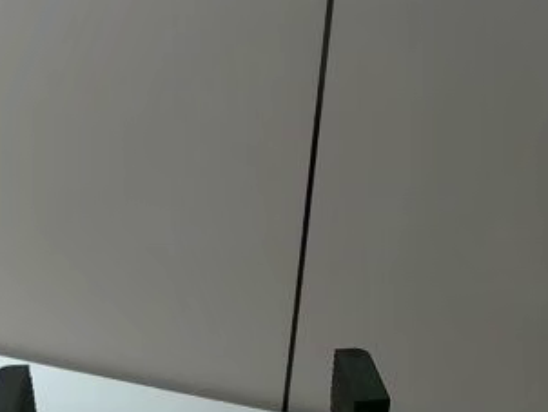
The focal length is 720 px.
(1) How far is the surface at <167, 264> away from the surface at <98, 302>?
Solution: Roughly 7.8 centimeters.
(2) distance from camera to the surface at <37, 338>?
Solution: Around 62.6 centimeters.
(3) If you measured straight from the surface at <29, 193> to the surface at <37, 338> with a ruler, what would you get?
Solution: About 14.4 centimeters, straight-line.
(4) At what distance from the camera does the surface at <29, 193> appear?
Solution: Its depth is about 56.9 centimeters.
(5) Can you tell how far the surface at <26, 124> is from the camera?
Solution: The depth is 54.6 centimeters.
